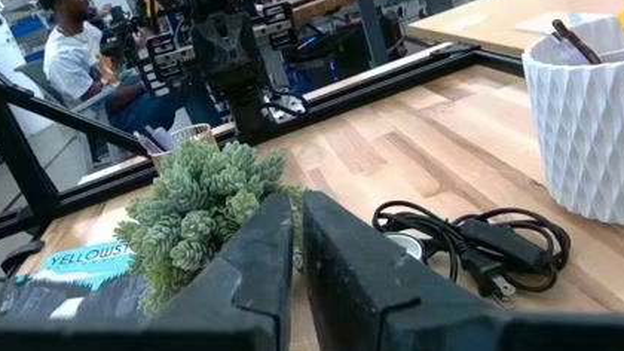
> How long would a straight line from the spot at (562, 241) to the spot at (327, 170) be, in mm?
278 millimeters
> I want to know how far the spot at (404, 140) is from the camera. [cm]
58.4 centimeters
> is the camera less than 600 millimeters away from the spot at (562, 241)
yep
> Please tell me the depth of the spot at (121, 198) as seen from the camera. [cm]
69.6 centimeters
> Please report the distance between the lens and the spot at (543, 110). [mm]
359 millimeters
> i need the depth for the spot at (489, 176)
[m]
0.465 meters
